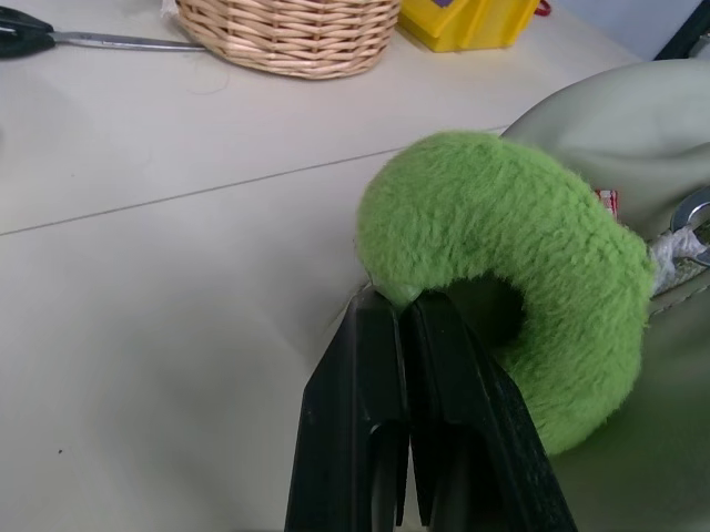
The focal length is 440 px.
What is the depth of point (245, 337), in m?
0.198
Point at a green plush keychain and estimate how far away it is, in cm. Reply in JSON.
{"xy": [510, 255], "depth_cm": 7.6}
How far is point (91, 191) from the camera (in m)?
0.228
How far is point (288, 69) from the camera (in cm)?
33.6
